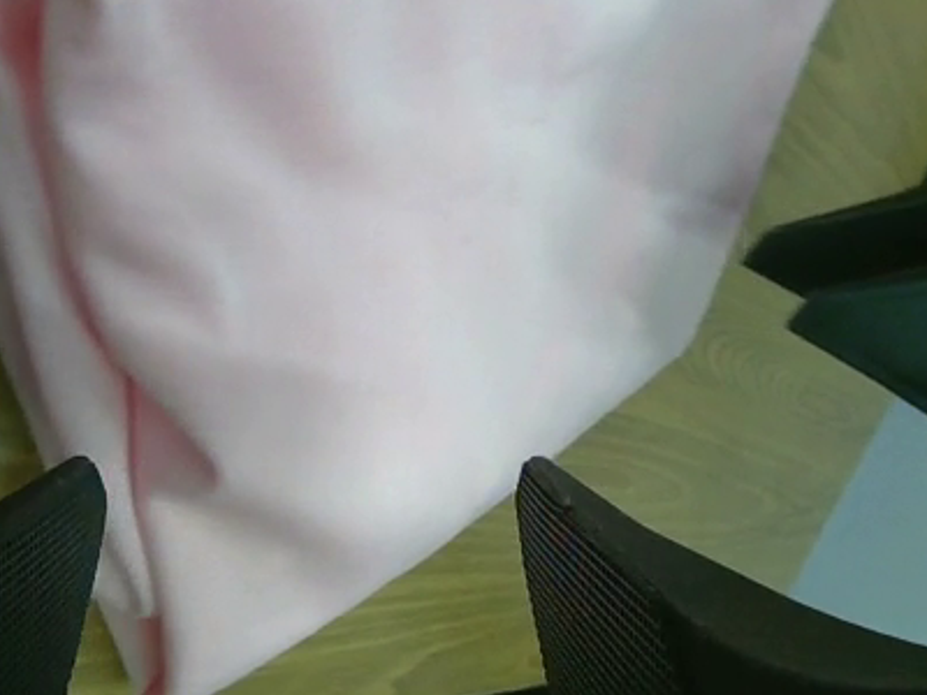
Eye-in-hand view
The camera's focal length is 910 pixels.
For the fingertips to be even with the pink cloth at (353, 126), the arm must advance 0.063 meters.
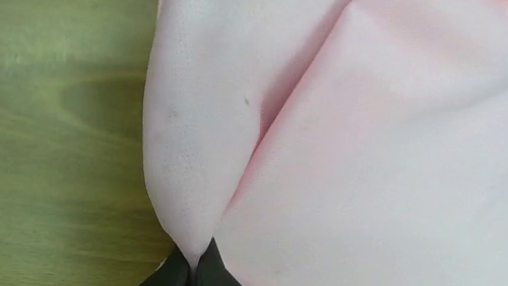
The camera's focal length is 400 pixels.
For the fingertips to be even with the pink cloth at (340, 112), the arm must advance 0.063 meters.
